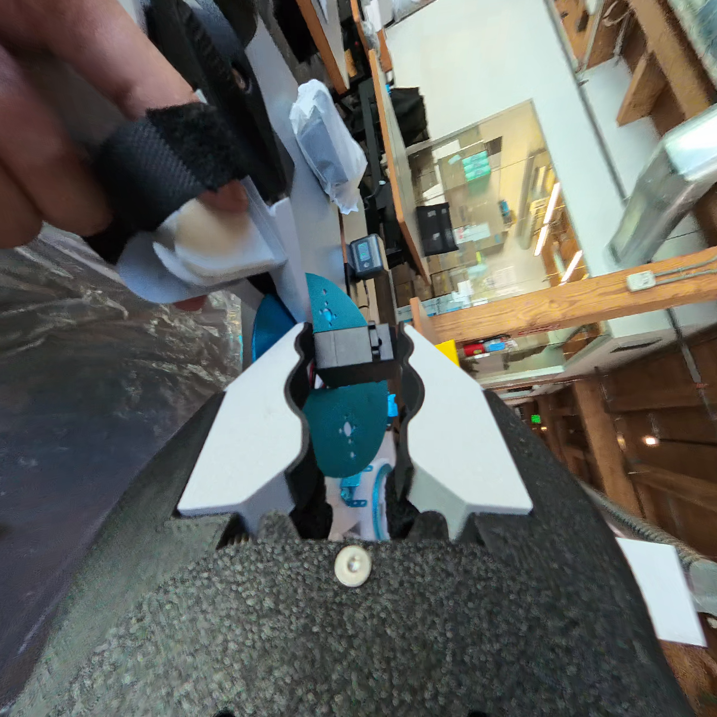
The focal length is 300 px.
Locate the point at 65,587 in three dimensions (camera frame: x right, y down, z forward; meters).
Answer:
(-0.130, 0.102, 0.134)

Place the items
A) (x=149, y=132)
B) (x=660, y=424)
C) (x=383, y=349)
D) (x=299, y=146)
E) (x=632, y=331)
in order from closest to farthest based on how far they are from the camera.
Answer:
(x=149, y=132), (x=383, y=349), (x=299, y=146), (x=632, y=331), (x=660, y=424)

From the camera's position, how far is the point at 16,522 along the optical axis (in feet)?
0.407

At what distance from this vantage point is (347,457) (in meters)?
0.168

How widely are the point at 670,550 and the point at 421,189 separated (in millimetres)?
5167

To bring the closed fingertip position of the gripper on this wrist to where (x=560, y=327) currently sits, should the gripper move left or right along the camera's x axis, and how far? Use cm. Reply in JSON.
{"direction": "right", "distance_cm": 165.2}

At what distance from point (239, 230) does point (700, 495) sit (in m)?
5.781

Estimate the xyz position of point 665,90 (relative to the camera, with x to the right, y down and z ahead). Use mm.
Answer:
(3365, -2932, 3296)

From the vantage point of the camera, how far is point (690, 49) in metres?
2.256

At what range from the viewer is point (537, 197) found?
420.0cm

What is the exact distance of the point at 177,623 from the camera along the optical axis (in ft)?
0.143

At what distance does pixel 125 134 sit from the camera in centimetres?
7.8

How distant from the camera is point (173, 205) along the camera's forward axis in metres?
0.087

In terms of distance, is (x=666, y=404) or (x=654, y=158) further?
(x=666, y=404)

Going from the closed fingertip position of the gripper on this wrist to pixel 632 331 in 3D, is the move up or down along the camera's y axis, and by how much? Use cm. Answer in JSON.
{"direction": "up", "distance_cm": 28.6}

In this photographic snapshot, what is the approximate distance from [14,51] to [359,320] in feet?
0.556

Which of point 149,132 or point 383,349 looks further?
point 383,349

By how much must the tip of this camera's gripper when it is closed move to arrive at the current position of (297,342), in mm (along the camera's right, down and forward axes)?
(-23, 9, -35)

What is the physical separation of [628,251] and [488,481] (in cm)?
412.6

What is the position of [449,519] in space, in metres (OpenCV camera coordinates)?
(0.020, 0.035, 0.065)

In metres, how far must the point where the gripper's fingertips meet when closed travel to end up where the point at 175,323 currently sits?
0.139

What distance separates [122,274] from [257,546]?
0.367 feet

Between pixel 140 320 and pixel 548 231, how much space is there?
5090mm

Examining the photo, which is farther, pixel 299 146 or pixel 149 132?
pixel 299 146

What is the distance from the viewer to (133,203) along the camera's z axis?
0.087 meters

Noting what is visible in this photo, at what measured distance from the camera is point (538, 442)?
7.6cm

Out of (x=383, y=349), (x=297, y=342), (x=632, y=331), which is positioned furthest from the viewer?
(x=632, y=331)
